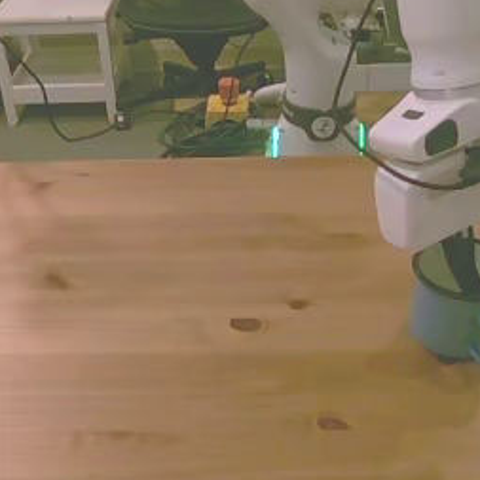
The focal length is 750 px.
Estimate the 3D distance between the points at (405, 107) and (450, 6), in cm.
9.6
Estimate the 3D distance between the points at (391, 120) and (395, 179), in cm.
5.4
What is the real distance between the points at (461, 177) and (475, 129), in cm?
5.1
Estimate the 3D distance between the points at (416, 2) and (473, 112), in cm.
9.6
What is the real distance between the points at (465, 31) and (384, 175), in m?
0.128
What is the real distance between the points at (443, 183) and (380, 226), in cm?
6.3
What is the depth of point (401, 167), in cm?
60.4
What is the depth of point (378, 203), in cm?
63.2
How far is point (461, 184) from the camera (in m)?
0.627
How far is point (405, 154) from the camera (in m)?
0.591
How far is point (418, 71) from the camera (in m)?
0.611
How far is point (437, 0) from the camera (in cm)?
56.6
